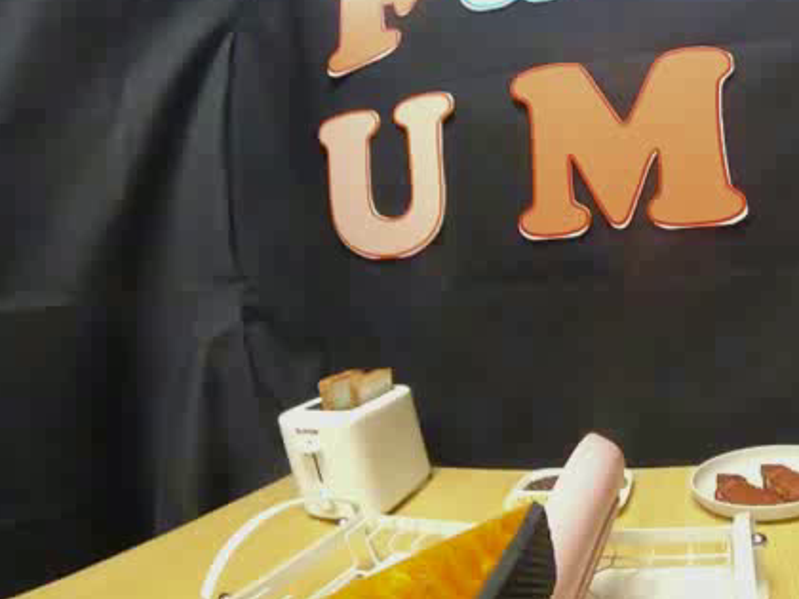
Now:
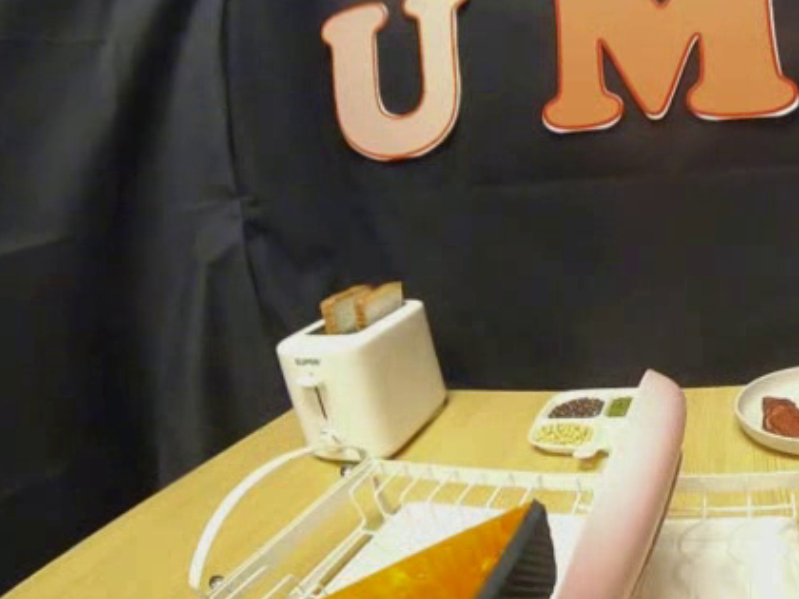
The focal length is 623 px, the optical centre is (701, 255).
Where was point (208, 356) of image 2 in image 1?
[206, 427]
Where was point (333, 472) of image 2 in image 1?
[328, 526]
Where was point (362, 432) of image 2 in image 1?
[355, 492]
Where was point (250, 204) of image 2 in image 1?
[248, 290]
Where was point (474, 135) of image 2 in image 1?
[457, 240]
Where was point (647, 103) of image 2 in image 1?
[612, 214]
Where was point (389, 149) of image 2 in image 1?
[379, 248]
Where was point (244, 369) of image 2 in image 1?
[240, 442]
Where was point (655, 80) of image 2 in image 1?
[619, 193]
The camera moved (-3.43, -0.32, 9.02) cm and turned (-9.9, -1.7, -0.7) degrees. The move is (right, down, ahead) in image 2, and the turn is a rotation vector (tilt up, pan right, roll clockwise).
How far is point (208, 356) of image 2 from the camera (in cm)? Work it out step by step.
Same point in image 1: (206, 427)
Lens distortion: too large to triangulate
Estimated depth ~ 81.1 cm
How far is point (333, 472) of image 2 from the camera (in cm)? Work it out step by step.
Same point in image 1: (328, 526)
Lens distortion: too large to triangulate
Estimated depth ~ 56.3 cm
